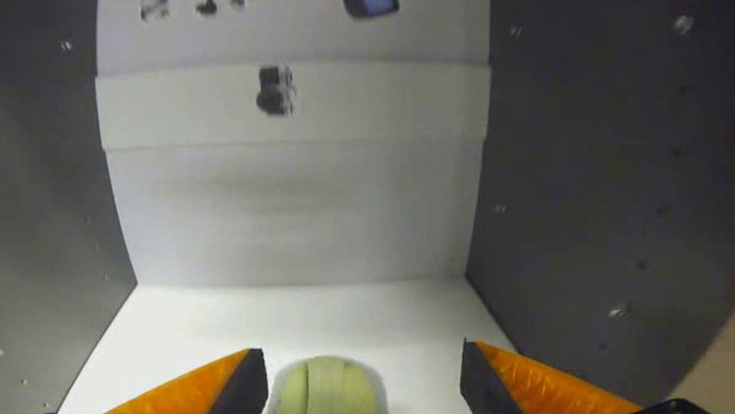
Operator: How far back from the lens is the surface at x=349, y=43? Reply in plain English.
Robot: 292 millimetres from the camera.
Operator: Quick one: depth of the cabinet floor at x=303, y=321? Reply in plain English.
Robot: Close to 322 millimetres.
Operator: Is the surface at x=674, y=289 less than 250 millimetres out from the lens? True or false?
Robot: true
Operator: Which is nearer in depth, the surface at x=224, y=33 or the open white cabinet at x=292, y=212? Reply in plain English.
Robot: The surface at x=224, y=33 is closer.
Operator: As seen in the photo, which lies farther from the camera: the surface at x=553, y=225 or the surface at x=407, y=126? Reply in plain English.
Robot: Looks like the surface at x=407, y=126.
